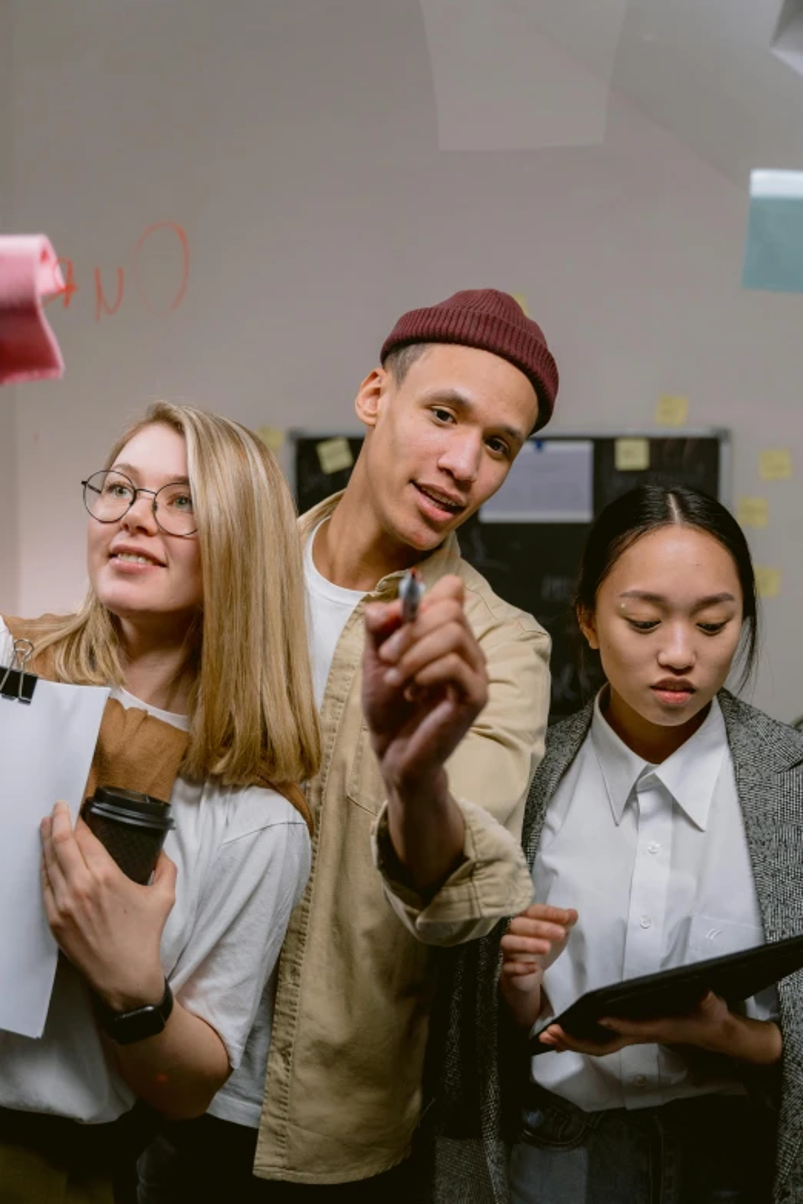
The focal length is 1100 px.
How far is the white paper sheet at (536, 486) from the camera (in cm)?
223.2
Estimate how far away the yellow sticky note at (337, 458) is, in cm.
214.3
